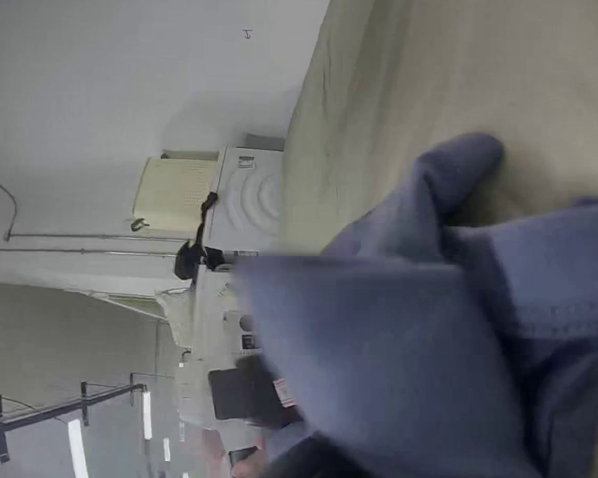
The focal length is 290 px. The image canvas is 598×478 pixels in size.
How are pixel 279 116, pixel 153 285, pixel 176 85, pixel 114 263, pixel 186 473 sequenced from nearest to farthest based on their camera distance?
pixel 176 85 → pixel 279 116 → pixel 114 263 → pixel 153 285 → pixel 186 473

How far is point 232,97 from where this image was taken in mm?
1299

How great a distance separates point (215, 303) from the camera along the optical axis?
1168 mm

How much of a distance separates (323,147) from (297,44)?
935 millimetres

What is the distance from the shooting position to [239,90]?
1258mm

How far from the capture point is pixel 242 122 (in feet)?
4.812

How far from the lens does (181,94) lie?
4.153ft

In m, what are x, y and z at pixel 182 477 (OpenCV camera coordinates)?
(-1.587, 2.749, 2.600)

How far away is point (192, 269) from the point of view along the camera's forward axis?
1330 millimetres

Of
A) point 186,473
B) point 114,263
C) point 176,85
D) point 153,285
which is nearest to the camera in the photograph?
point 176,85

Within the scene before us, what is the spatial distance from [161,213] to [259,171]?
23.23 inches

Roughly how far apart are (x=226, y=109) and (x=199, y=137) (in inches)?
11.23

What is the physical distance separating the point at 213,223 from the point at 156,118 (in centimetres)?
71.5

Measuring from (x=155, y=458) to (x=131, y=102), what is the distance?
3.661 m

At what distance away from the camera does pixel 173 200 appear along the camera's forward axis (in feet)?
5.092

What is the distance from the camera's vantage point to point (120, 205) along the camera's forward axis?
7.188 feet

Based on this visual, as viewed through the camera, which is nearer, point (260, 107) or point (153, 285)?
point (260, 107)

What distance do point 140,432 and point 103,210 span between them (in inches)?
101.74

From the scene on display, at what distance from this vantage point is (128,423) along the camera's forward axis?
2.758 m

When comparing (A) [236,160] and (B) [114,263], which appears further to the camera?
(B) [114,263]

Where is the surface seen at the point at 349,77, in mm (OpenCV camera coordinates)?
(39, -150, 245)

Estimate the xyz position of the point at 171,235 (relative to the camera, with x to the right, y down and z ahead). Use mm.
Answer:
(-982, -57, 2162)

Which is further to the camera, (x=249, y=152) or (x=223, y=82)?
(x=249, y=152)
